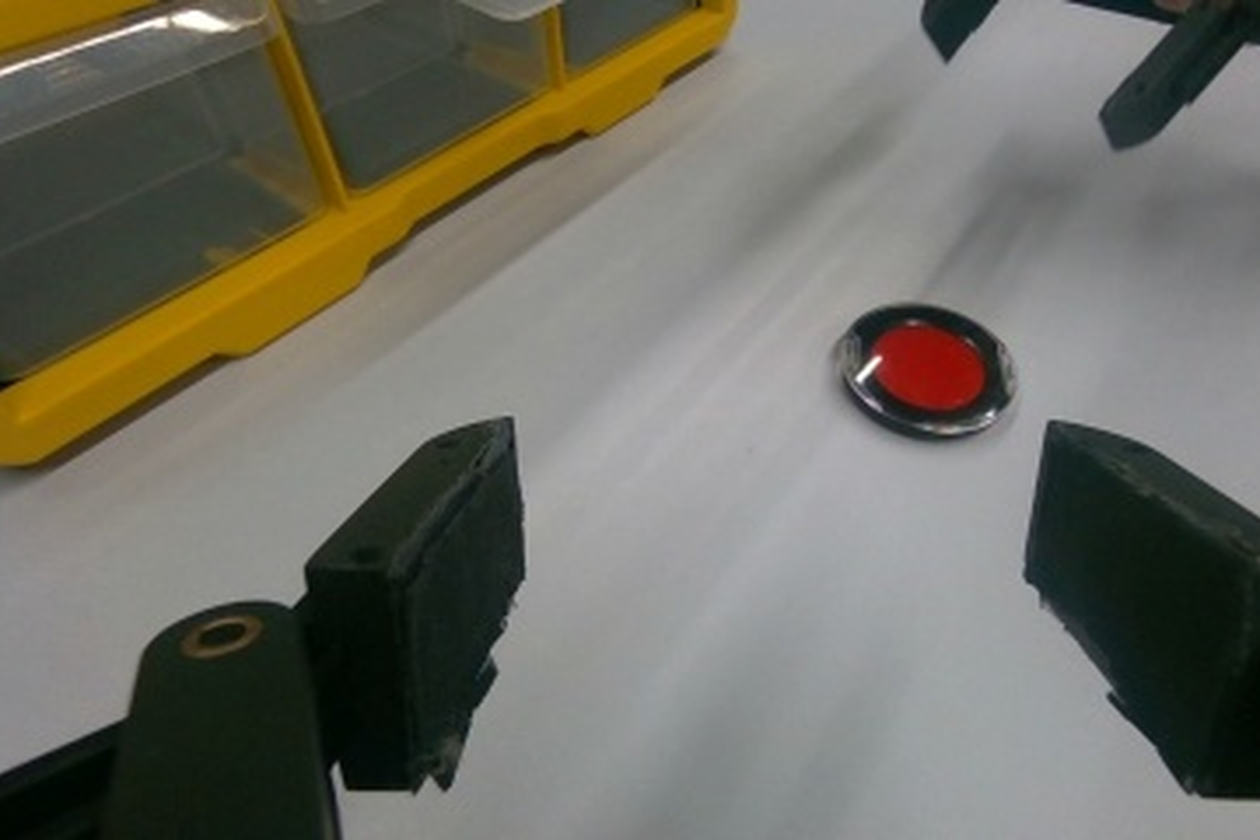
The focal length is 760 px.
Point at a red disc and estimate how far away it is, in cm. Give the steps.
Position in the image: (929, 369)
Edges: (877, 346), (980, 390)
Size in pixels = √((980 − 877)² + (390 − 346)²) = 112 px
Actual size ≈ 3.9 cm
Depth = focal length × actual size ÷ size in pixels = 760 × 3.9 ÷ 112 = 26.5 cm
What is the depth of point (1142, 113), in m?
0.223
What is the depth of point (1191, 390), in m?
0.284
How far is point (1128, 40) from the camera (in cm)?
48.0
